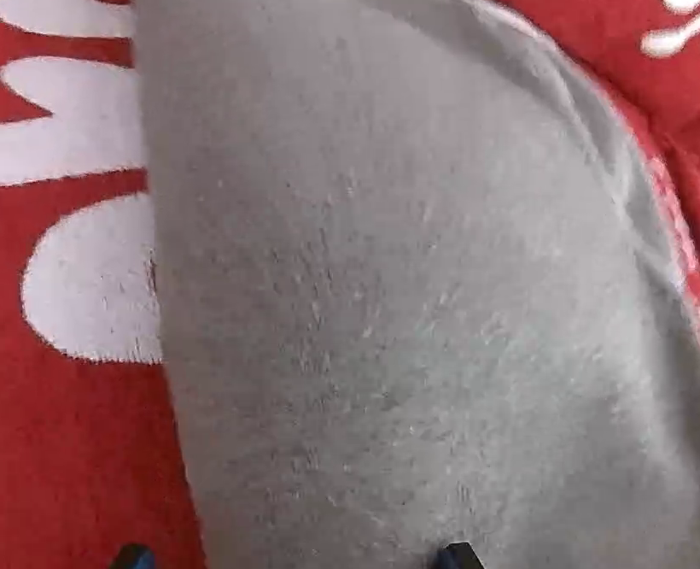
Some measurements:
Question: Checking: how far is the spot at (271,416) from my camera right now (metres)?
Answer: I'd say 0.129 metres.

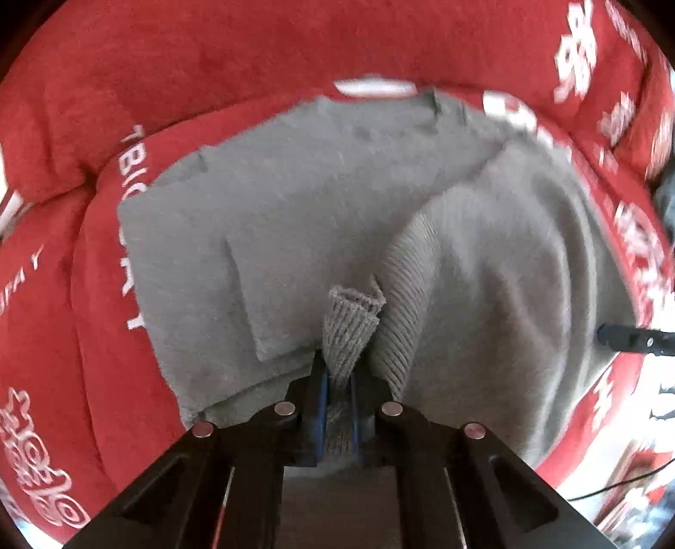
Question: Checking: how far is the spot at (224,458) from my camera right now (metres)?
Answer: I'd say 0.061 metres.

